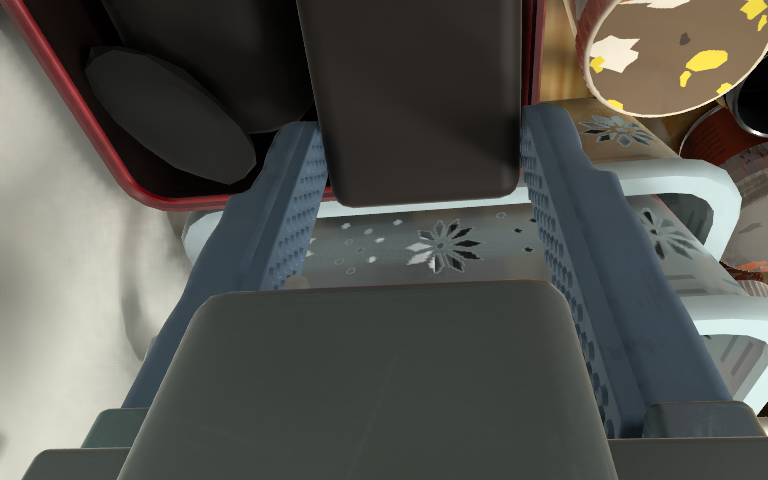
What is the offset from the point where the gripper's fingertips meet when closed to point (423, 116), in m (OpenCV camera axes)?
(0.000, -0.004, -0.013)

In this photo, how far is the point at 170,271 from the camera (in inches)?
9.80

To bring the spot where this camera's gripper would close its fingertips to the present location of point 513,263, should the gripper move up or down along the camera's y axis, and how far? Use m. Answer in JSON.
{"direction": "down", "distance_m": 0.034}

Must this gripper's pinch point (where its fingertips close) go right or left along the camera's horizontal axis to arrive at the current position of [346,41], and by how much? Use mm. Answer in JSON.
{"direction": "left", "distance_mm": 19}

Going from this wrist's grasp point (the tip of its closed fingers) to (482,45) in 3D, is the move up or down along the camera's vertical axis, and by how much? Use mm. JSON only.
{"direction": "up", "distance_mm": 18}

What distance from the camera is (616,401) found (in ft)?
0.260

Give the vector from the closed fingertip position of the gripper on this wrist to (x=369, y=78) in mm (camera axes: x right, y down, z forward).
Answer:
(-13, -12, -17)

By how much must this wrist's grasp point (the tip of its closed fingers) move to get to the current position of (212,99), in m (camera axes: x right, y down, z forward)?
(-0.060, -0.015, 0.016)

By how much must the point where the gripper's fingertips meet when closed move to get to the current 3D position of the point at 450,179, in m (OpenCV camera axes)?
(0.008, 0.010, -0.003)

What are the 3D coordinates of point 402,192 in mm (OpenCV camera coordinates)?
(5, -13, 166)

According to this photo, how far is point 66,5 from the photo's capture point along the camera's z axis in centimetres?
17.2

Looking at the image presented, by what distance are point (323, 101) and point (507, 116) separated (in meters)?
0.046

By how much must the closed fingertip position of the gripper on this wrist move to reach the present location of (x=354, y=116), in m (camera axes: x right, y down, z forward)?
(-0.017, -0.004, -0.012)

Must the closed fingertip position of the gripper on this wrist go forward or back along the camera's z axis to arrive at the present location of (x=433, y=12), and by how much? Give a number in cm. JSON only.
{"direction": "back", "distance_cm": 2.7}

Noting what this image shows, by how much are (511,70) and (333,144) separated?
4.8cm

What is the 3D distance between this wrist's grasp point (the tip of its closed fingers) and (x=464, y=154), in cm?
1.4

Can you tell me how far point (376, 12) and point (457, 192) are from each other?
51mm

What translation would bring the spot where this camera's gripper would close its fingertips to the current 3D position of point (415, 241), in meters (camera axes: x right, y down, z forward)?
(0.001, 0.027, 0.053)

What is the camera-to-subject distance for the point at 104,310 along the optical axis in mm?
201

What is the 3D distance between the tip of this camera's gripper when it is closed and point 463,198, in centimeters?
1.9
